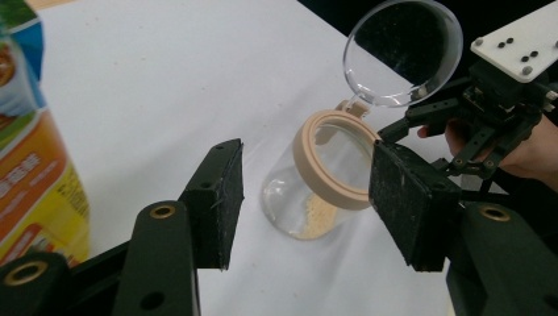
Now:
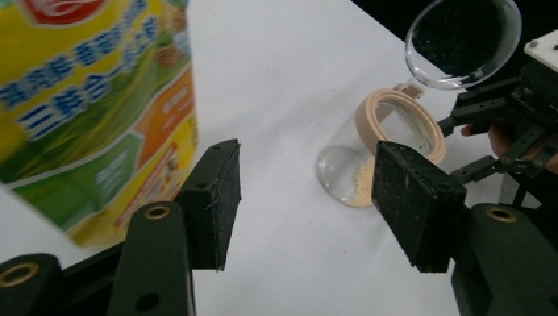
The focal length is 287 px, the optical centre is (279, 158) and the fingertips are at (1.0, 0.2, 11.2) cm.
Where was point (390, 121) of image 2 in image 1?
[335, 143]
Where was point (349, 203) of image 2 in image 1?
[299, 236]
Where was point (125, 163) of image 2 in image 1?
out of view
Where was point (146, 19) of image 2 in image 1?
out of view
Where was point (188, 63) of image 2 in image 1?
[31, 124]
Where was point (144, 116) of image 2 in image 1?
out of view
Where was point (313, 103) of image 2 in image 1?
[258, 121]
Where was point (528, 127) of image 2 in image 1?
[479, 127]
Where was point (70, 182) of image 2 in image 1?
out of view
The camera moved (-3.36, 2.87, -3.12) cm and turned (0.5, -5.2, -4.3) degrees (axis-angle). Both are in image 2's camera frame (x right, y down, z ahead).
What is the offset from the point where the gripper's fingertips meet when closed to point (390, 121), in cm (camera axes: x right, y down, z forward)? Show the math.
Match in image 1: (335, 143)
Lens distortion: small
Corrected for the turn = (335, 143) rotated by (-0.5, 5.2, 4.3) degrees = (363, 151)
Parallax in y = 151 - 121 = 30 px
Pixels from centre = 151 - 158 = -7 px
Depth = (focal length · move down - pixels from centre · move ahead) / parallax = (287 · 2.87 - (-7) · (-3.12)) / 30 = (823.69 - 21.84) / 30 = 801.85 / 30 = 26.7 cm
Right of the camera = (x - centre x) · depth / focal length = (390 - 279) · 26.7 / 287 = 10.3 cm
Down from the camera = (y - centre y) · depth / focal length = (121 - 158) · 26.7 / 287 = -3.4 cm
Offset = (right, down, depth) - fingertips = (10.3, -3.4, 26.7) - (1.0, 0.2, 11.2) = (9.3, -3.6, 15.5) cm
If I closed now, would that point be between the fingertips? no
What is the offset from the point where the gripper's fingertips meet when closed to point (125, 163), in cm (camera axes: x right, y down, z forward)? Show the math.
Match in image 1: out of view, so can't triangulate
Estimated depth ≈ 11.9 cm
Right of the camera = (x - centre x) · depth / focal length = (125 - 279) · 11.9 / 287 = -6.4 cm
Down from the camera = (y - centre y) · depth / focal length = (163 - 158) · 11.9 / 287 = 0.2 cm
Offset = (right, down, depth) - fingertips = (-6.4, 0.2, 11.9) - (1.0, 0.2, 11.2) = (-7.4, 0.0, 0.7) cm
If I closed now, would that point be between the fingertips? no
